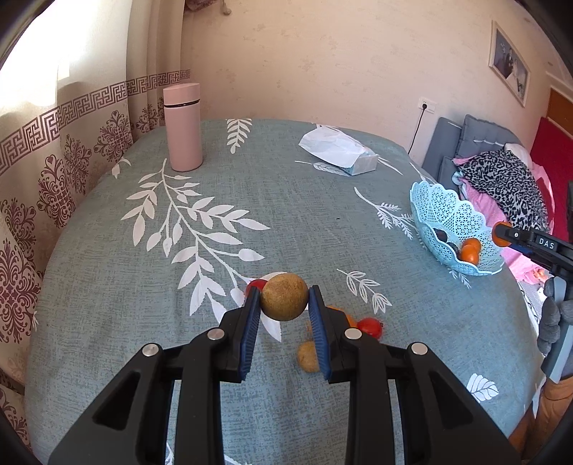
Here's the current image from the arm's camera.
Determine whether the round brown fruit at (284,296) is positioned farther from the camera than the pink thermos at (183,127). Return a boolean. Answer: false
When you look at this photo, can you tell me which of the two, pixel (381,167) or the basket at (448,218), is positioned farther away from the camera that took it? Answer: It's pixel (381,167).
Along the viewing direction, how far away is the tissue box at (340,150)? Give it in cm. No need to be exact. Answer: Its depth is about 40 cm.
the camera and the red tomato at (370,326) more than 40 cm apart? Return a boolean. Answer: false
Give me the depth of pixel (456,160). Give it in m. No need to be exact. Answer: 1.19 m or so.
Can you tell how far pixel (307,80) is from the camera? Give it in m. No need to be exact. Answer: Close to 0.99 m.
